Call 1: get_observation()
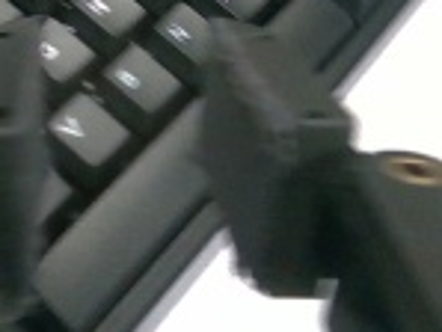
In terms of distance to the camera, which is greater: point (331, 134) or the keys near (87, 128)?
the keys near (87, 128)
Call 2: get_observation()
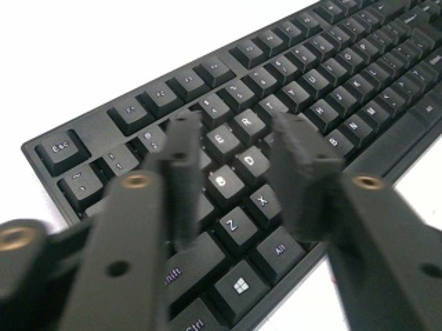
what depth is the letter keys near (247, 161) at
0.148 m
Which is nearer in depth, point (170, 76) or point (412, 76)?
point (170, 76)
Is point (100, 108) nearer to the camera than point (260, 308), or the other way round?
point (260, 308)
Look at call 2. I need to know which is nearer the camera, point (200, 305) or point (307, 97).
point (200, 305)
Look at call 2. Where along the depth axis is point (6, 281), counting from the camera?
0.050 m
